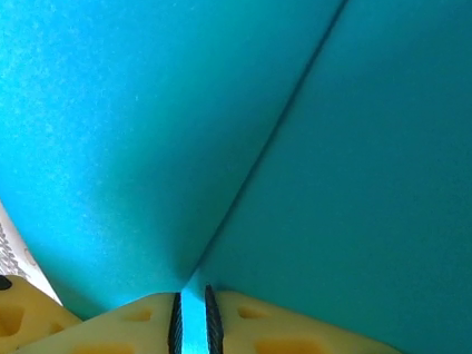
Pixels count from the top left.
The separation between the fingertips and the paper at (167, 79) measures 5.4cm.
